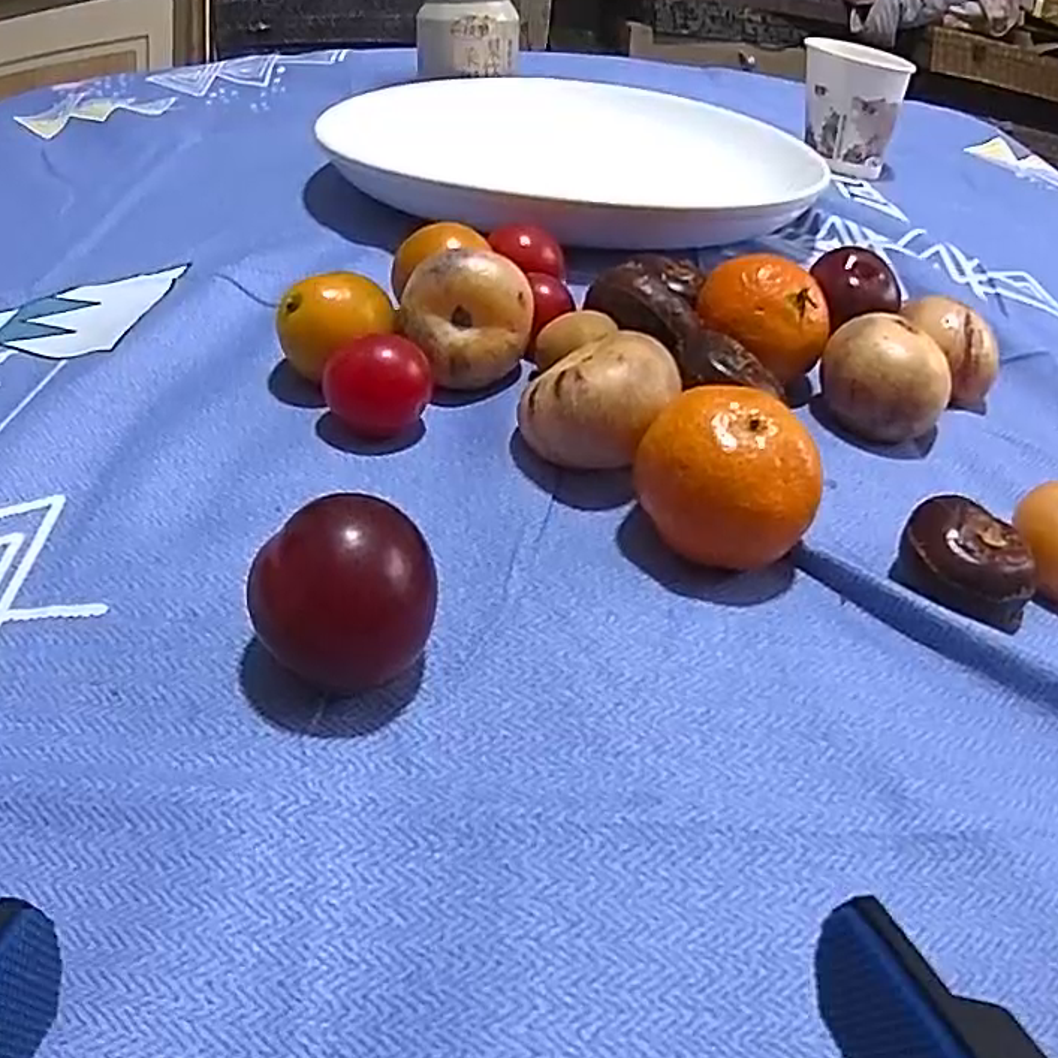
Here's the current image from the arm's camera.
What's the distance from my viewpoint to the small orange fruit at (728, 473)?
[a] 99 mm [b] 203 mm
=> b
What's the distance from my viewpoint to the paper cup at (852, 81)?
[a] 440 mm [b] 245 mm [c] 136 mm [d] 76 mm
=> a
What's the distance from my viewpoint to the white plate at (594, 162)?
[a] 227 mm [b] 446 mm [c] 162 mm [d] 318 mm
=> b
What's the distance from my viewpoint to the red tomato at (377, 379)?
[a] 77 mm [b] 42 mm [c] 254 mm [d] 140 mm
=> c
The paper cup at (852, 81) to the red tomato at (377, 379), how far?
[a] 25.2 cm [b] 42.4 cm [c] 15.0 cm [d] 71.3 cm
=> b
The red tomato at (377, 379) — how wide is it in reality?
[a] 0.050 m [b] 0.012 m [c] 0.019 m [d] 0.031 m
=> d
